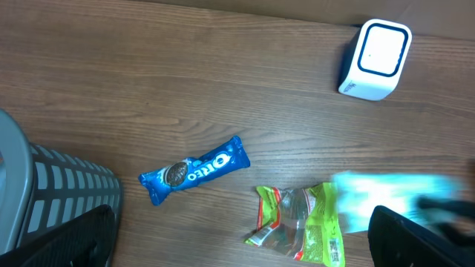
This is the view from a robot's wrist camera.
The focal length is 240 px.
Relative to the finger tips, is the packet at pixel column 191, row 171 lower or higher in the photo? Higher
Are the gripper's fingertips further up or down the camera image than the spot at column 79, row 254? Up
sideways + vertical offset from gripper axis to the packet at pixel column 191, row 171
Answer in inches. Left: 3.3 in; down: 6.8 in
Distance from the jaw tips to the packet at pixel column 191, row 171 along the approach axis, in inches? 11.1 in
